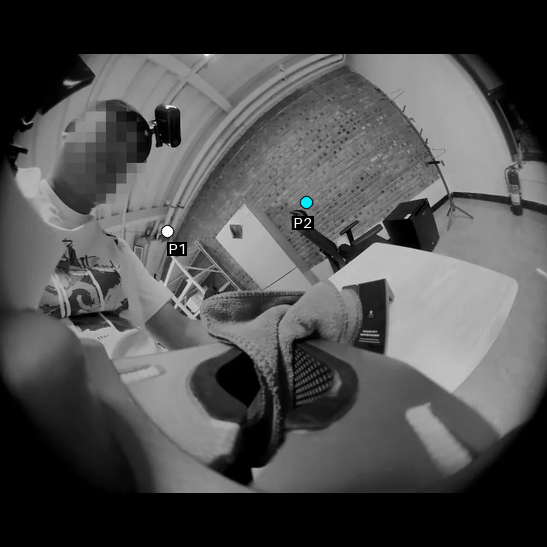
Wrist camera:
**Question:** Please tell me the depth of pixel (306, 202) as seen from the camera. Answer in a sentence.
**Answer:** Its depth is about 1.37 metres.

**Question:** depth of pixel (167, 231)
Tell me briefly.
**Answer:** 1.69 metres from the camera.

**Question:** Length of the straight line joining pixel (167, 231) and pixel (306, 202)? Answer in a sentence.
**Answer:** I get 2.12 metres.

